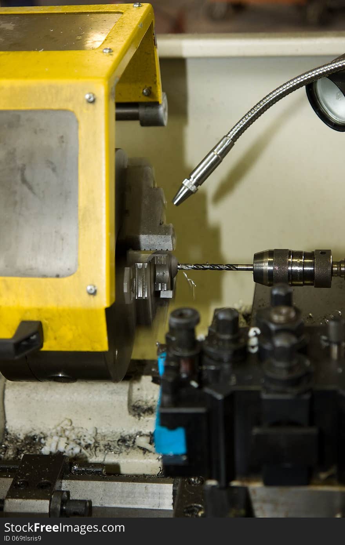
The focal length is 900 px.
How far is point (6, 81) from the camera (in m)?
0.921
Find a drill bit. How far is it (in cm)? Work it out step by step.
Location: (213, 267)
Edges: (177, 266), (253, 267)
Size in the image = √((253 − 177)² + (267 − 266)²) = 76 px
Real size ≈ 9.9 cm
Distance from the camera = focal length × real size / size in the image = 900 × 9.9 / 76 = 117.2 cm
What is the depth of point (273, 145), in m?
1.458
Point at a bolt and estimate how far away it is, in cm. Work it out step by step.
Location: (284, 350)
Edges: (284, 333), (284, 367)
Size in the image = 367 − 333 = 34 px
Real size ≈ 3.1 cm
Distance from the camera = focal length × real size / size in the image = 900 × 3.1 / 34 = 82.1 cm
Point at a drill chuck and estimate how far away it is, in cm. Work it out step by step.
Location: (294, 267)
Edges: (254, 266), (336, 268)
Size in the image = √((336 − 254)² + (268 − 266)²) = 82 px
Real size ≈ 10.1 cm
Distance from the camera = focal length × real size / size in the image = 900 × 10.1 / 82 = 110.9 cm
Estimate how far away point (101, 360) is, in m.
0.979
